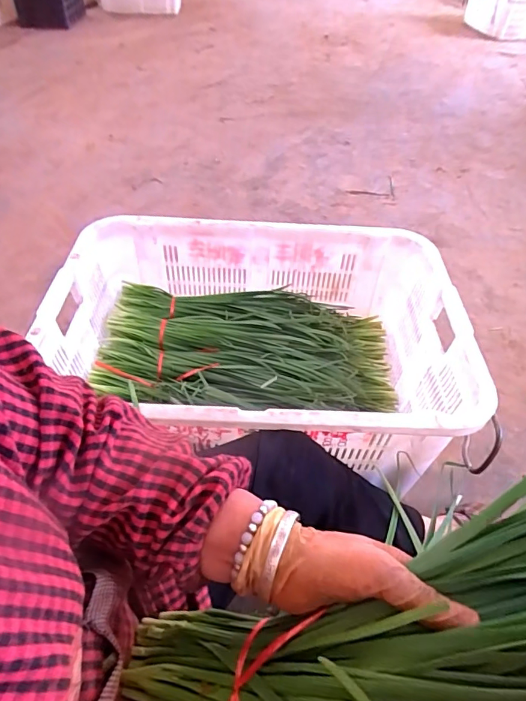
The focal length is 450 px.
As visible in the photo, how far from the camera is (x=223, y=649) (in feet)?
1.070

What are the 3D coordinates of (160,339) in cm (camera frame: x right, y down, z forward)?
(-20.8, -2.1, 90.3)

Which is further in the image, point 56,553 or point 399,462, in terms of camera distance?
point 399,462

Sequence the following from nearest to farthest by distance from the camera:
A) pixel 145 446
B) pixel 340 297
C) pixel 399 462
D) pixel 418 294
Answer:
pixel 145 446 → pixel 399 462 → pixel 418 294 → pixel 340 297

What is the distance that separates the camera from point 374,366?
1.014 m

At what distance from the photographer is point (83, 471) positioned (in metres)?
0.321

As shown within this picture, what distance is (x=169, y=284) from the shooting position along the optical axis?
100.4 cm

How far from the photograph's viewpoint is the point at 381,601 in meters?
0.283

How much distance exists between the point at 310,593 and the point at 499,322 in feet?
3.948

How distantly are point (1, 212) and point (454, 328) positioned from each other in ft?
5.356

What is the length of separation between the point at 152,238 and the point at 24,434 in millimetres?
704

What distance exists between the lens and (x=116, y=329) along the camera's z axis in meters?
0.898

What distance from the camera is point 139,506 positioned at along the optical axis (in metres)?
0.313

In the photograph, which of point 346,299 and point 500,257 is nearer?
point 346,299

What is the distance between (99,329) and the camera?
2.946ft

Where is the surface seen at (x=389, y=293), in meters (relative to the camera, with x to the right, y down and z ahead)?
(0.278, -0.124, 0.978)

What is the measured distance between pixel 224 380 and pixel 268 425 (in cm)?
26.4

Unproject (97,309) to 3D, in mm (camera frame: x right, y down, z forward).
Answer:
(-338, -84, 913)

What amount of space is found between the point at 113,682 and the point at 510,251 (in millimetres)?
1611

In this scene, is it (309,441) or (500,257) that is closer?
(309,441)

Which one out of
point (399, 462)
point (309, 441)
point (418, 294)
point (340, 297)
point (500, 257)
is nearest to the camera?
point (309, 441)

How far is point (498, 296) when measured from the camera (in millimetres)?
1374

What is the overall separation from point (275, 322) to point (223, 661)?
69.2cm
